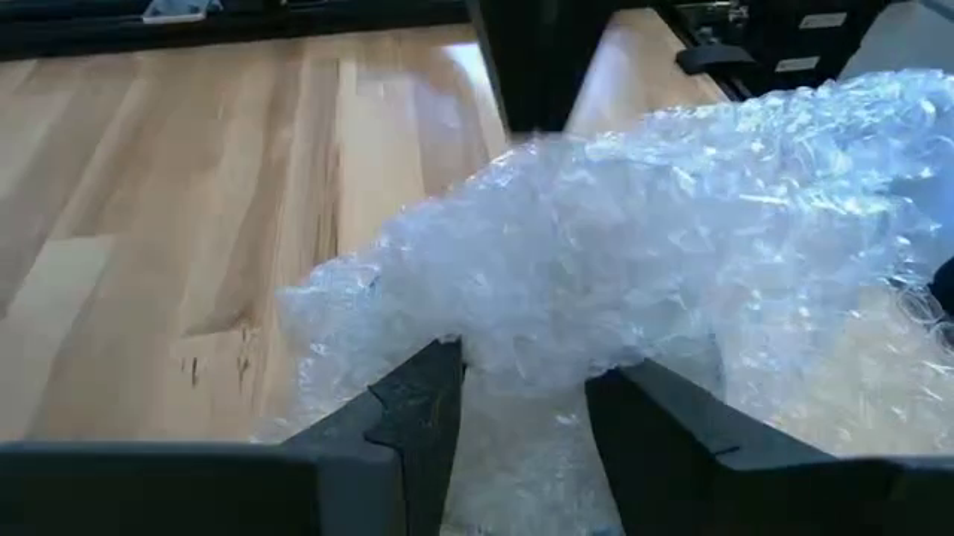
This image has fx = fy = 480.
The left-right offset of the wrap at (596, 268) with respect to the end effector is 1.2 centimeters to the right.
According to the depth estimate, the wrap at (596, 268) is 9.3 centimeters from the camera.
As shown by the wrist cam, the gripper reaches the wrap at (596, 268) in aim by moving up.
